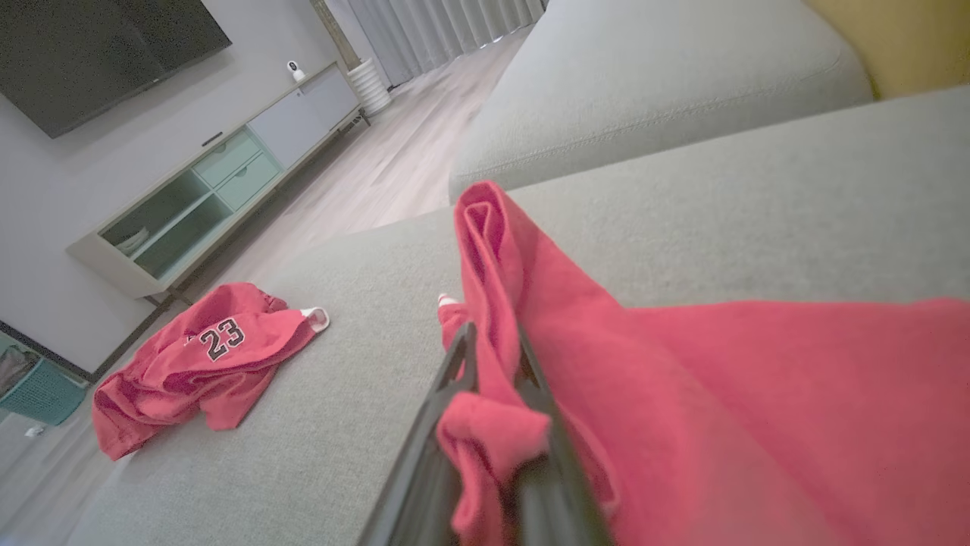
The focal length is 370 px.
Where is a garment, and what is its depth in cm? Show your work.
Location: (261, 332)
Edge pixels: (112, 458), (280, 299)
Size in the image = sqrt((280 - 112)^2 + (458 - 299)^2) = 231 px
True size: about 22.5 cm
Depth = focal length * true size / size in the image = 370 * 22.5 / 231 = 36.0 cm
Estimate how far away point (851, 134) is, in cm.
23.7
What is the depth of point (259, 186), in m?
2.14
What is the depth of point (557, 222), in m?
0.30
